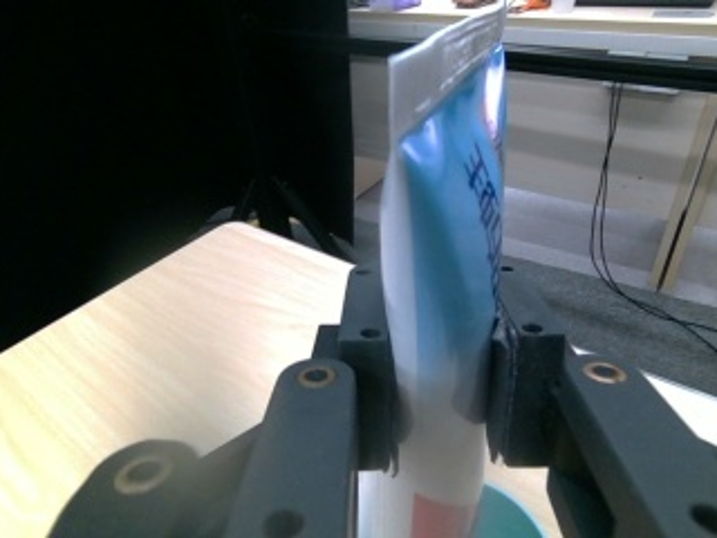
I'm wondering how far the tube at pixel (442, 279) is from point (196, 388). I need it in inches. Not visible? Then just say 'missing'.
Answer:
16.3 in
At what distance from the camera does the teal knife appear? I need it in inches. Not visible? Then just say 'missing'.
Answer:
missing
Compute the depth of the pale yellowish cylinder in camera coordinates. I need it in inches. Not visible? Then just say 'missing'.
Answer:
missing
How far does the camera sit from point (563, 45)? I need it in inches.
Answer:
44.8 in
